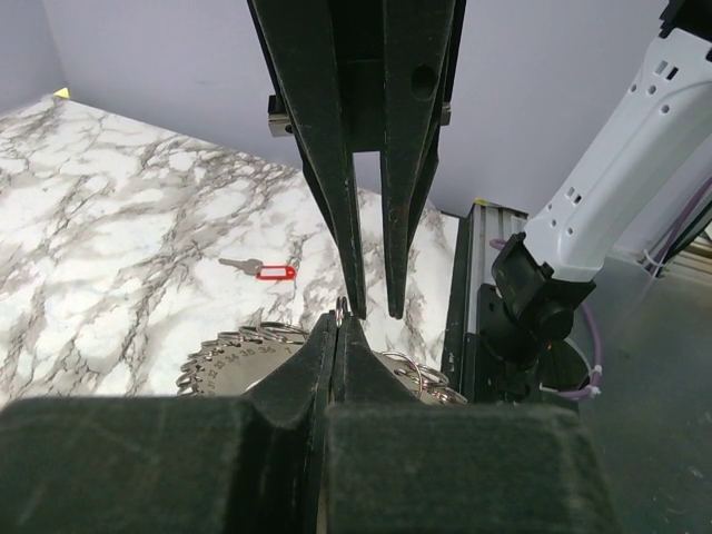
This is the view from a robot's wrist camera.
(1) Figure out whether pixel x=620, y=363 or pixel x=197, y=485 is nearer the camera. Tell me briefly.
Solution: Of pixel x=197, y=485 and pixel x=620, y=363, the one in front from the camera's view is pixel x=197, y=485.
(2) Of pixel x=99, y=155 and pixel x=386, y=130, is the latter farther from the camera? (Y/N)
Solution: N
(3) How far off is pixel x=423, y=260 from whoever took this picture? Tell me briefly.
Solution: Relative to the camera, pixel x=423, y=260 sits at a depth of 60.1 cm.
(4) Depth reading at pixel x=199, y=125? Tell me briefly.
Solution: Relative to the camera, pixel x=199, y=125 sits at a depth of 75.4 cm.
